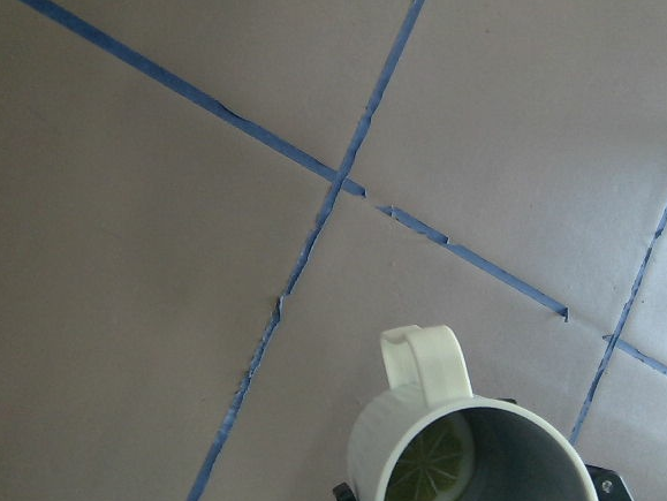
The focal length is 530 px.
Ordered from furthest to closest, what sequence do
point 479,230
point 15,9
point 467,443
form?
point 479,230 > point 15,9 > point 467,443

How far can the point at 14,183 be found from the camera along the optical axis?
0.344 metres

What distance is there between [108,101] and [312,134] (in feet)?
0.488

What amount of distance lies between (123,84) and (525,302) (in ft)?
1.316

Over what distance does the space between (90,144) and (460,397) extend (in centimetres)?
29.2

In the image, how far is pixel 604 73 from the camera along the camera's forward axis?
1.759 ft

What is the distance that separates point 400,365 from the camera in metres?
0.226

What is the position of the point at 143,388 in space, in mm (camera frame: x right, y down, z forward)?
(-139, 101, 387)

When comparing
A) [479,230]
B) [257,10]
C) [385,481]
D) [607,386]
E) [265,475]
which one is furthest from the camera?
[607,386]

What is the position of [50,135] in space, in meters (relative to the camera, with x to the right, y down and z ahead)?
(-0.186, -0.076, 0.350)

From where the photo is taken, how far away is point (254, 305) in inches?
16.34

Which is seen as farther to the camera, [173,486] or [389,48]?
[389,48]

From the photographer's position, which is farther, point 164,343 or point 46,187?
point 164,343

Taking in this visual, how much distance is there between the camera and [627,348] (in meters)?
0.585

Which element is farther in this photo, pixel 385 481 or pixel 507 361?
pixel 507 361

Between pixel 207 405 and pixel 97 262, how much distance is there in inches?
5.35

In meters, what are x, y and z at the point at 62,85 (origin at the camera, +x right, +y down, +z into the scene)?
(-0.178, -0.108, 0.350)

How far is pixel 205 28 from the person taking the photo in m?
0.382

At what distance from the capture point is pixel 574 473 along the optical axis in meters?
0.223

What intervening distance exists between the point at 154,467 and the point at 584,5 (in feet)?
1.835

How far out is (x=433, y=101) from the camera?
18.18 inches

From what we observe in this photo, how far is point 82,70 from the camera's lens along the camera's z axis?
0.354m

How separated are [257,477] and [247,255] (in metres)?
0.181
